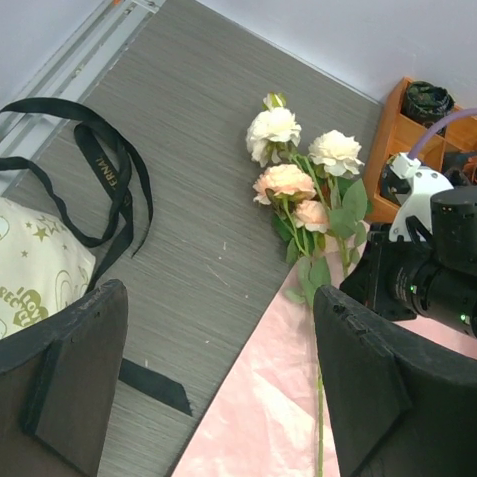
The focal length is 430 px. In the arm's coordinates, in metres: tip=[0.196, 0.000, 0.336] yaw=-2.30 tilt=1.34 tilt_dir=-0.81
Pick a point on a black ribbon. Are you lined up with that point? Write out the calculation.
Black ribbon: pixel (139, 377)
Spot straight below the gripper: (124, 398)
Error right in the picture ≈ 0.012 m
Error up in the picture ≈ 0.021 m
Picture right, in the arm's axes = (cos(yaw), sin(yaw)) = (cos(-2.30), sin(-2.30)) = (-0.666, -0.746)
Picture up, in the arm's axes = (-sin(yaw), cos(yaw)) = (0.746, -0.666)
Move = error right × picture right + error up × picture up = 0.012 × (-0.666, -0.746) + 0.021 × (0.746, -0.666) = (0.008, -0.023) m
New position = tip + move = (0.196, 0.000) + (0.008, -0.023) = (0.204, -0.023) m
Length of the move = √(0.008² + (-0.023)²) = 0.024 m
Lined up (within 0.02 m)? 0.024 ≥ 0.02, so no
